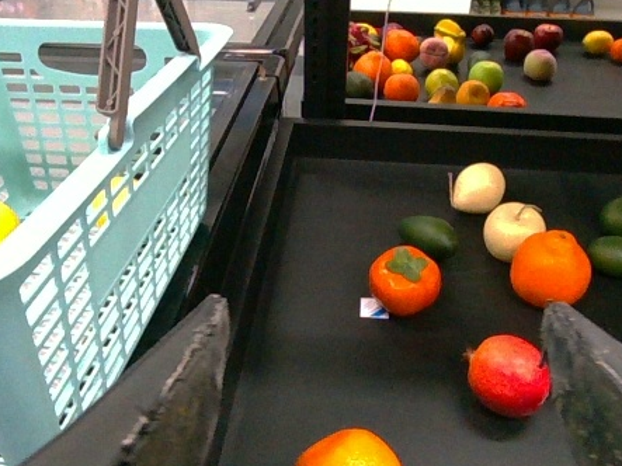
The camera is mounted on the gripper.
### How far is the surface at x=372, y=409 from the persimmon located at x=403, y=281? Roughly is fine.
16 centimeters.

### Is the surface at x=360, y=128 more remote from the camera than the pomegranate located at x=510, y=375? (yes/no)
Yes.

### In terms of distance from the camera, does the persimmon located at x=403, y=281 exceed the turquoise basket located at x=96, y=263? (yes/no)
Yes.

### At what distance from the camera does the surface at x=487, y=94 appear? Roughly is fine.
119 centimeters.

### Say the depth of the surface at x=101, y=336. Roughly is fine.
35 centimeters.

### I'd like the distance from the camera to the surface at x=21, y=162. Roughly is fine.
58 centimeters.

